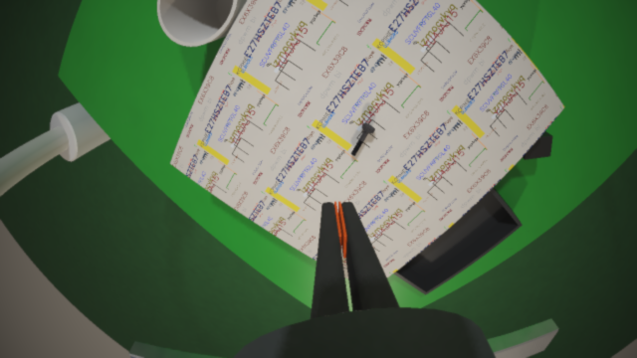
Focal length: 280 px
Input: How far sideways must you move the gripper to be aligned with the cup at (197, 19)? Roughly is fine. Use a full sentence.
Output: Compared with the fingertips, the cup at (197, 19) sits off to the side by 5 in left.
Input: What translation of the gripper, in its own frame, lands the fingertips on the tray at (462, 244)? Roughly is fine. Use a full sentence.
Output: Expressed in the hand's own frame, the displacement to the tray at (462, 244) is 7 in right, 5 in down and 5 in forward.
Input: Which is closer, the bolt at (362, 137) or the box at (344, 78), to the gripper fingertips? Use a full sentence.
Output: Of the bolt at (362, 137) and the box at (344, 78), the one the claw is nearest to is the bolt.
